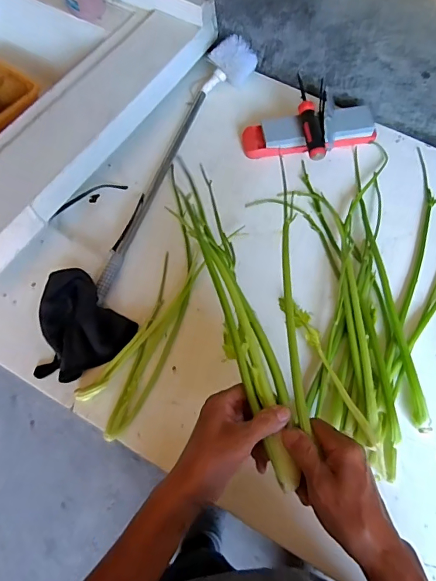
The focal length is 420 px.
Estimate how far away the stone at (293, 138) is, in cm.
75.3
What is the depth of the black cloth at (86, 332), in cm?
59.5
